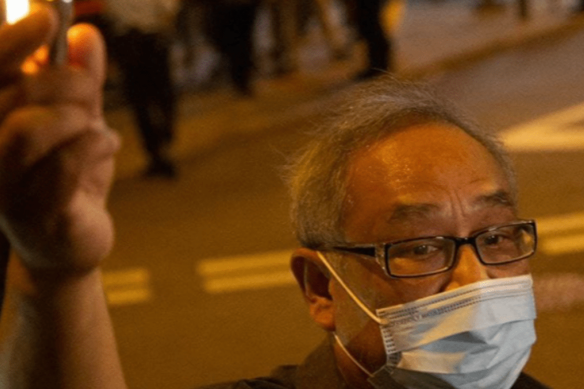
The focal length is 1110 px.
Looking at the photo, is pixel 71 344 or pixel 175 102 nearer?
pixel 71 344

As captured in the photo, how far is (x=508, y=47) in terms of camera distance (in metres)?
13.9

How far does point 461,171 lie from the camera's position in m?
2.05

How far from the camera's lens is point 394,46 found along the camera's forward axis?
1412cm

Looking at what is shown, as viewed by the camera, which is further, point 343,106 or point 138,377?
point 138,377

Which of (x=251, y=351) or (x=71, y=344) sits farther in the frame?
(x=251, y=351)

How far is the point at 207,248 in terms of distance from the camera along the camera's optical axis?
7.28m

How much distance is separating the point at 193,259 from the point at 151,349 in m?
1.42

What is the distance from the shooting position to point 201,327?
5.93 metres

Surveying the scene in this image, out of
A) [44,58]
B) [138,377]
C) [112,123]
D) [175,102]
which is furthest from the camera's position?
[112,123]

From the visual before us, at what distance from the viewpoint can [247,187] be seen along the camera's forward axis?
28.8ft

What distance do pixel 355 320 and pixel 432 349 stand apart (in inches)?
6.0

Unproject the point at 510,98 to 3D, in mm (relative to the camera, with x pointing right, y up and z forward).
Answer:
(2180, 963, 11046)

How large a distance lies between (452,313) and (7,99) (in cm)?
117

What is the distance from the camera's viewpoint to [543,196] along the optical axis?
751cm

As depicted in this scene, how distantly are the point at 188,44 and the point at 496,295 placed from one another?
11913 mm

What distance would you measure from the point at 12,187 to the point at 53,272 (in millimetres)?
152

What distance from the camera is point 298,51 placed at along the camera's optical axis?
14686 millimetres

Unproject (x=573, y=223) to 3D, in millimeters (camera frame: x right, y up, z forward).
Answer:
(1748, -182, 6891)

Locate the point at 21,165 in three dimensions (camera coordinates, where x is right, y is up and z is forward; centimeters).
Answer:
(-26, 3, 108)

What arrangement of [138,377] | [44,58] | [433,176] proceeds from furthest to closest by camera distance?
[138,377] → [433,176] → [44,58]

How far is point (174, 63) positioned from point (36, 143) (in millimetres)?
13070

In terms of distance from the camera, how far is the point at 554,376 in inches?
192
